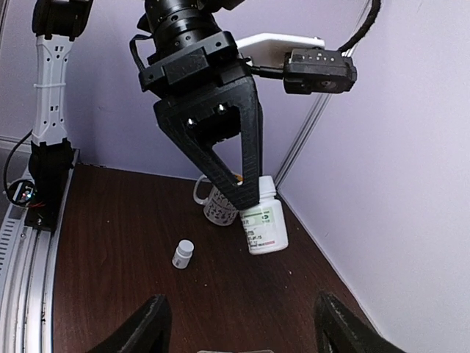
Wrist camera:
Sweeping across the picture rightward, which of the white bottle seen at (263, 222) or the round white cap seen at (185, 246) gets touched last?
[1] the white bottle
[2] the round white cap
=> 1
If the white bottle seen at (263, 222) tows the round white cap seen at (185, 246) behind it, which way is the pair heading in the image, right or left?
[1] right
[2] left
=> 1
